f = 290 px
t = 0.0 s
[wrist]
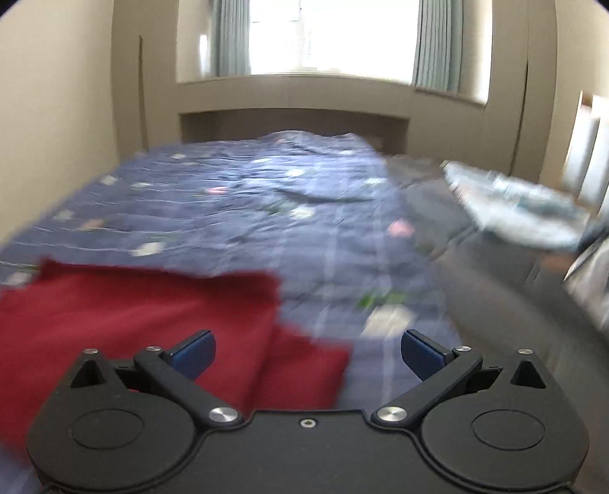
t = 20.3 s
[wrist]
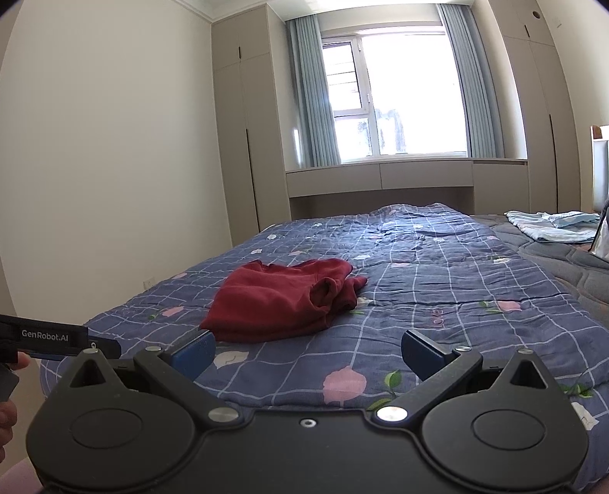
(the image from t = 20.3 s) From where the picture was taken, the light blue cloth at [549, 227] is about 86.5 cm away.
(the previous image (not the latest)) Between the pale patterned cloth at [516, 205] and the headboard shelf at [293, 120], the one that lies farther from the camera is the headboard shelf.
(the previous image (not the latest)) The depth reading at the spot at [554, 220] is 61.2 cm.
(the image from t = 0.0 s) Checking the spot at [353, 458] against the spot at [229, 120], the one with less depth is the spot at [353, 458].
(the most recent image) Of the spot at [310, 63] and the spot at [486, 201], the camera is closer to the spot at [486, 201].
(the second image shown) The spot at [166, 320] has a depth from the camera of 48.5 cm.
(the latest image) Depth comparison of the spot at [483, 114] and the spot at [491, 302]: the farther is the spot at [483, 114].
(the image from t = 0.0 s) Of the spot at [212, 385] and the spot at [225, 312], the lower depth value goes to the spot at [212, 385].
